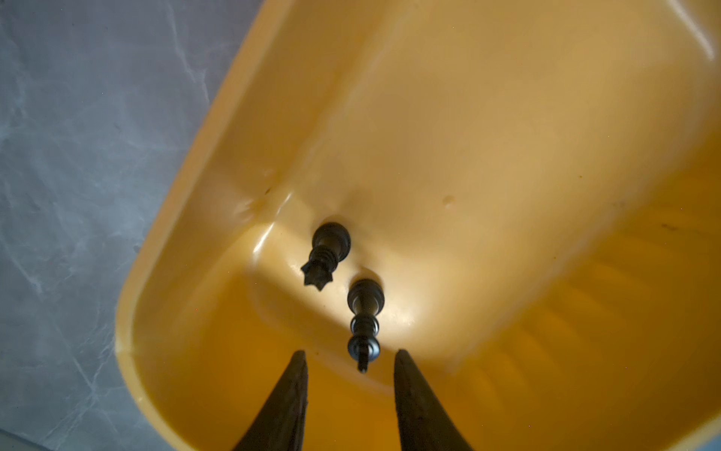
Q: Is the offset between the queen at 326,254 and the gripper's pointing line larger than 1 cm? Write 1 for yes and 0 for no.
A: 1
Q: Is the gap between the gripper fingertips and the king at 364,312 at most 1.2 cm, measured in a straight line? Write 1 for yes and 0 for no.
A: 0
